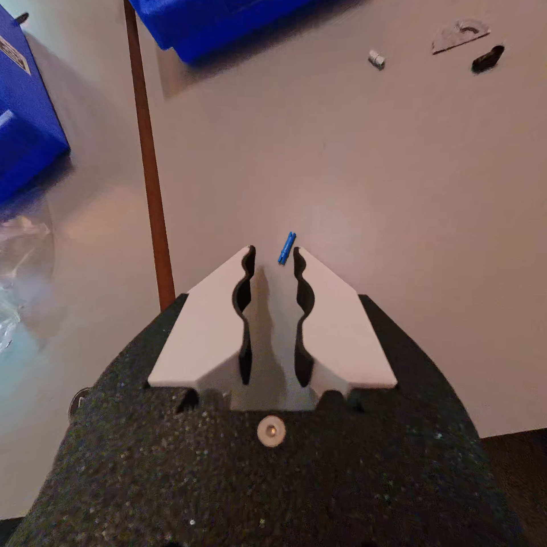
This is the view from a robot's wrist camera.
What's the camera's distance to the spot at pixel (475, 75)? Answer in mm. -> 163 mm
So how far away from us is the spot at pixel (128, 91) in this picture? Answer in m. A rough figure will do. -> 0.24 m
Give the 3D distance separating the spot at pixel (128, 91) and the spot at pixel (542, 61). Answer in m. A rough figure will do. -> 0.35 m
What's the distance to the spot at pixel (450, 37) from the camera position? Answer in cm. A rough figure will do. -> 17 cm
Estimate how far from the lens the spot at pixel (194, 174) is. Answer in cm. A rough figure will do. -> 20 cm
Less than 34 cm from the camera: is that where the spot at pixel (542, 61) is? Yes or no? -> yes
